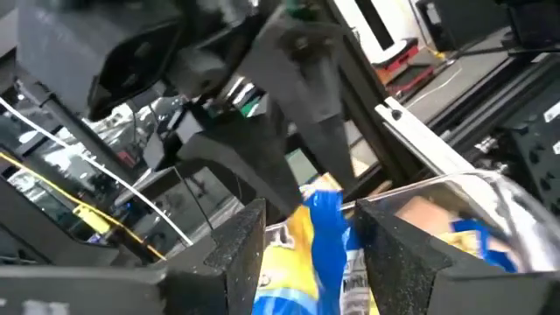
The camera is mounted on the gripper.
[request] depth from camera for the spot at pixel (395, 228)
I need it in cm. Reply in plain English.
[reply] Relative to the camera, the spot at pixel (395, 228) sits at a depth of 7.8 cm.
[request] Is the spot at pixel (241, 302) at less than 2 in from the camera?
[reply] no
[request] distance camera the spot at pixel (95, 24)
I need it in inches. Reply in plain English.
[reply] In this image, the depth of the spot at pixel (95, 24) is roughly 4.0 in.
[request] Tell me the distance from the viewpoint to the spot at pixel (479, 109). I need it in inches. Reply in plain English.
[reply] The spot at pixel (479, 109) has a depth from the camera of 12.5 in.
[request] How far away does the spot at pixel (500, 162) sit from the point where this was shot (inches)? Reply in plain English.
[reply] The range from the camera to the spot at pixel (500, 162) is 12.6 in.
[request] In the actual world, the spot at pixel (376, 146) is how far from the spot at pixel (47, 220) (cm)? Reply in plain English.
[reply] The estimated distance from the spot at pixel (47, 220) to the spot at pixel (376, 146) is 34.2 cm.
